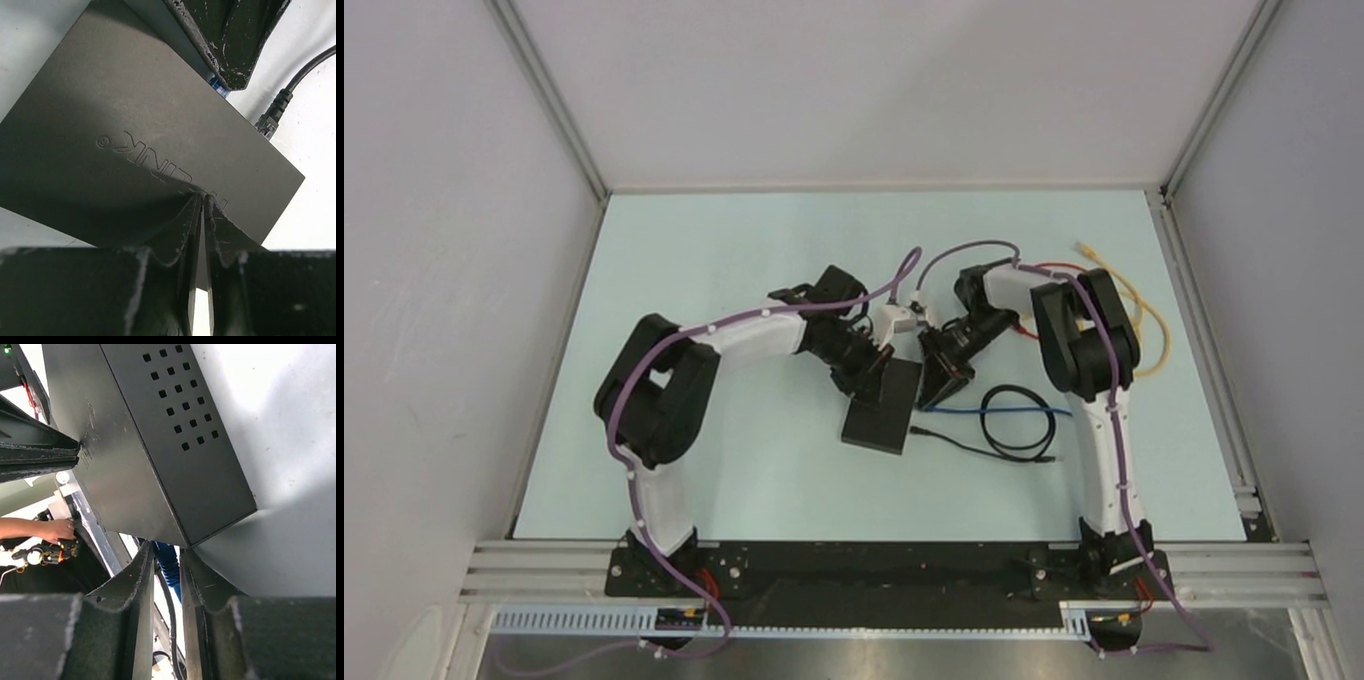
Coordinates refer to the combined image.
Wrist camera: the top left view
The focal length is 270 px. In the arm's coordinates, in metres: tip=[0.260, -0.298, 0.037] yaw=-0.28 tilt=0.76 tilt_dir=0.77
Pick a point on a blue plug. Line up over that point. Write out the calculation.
Blue plug: pixel (218, 85)
Spot straight below the gripper: (196, 199)
Offset right in the picture: about 0.018 m
Offset up in the picture: about 0.063 m
Picture right, in the arm's axes = (cos(yaw), sin(yaw)) = (cos(-0.28), sin(-0.28)) = (0.961, -0.276)
Picture up, in the arm's axes = (-sin(yaw), cos(yaw)) = (0.276, 0.961)
Move = offset right * picture right + offset up * picture up = 0.018 * (0.961, -0.276) + 0.063 * (0.276, 0.961) = (0.035, 0.056) m
Target = tip + move = (0.260, -0.298) + (0.035, 0.056) = (0.295, -0.242) m
Distance to move = sqrt(0.035^2 + 0.056^2) = 0.066 m
Lined up already (within 0.02 m)? 0.066 >= 0.02, so no
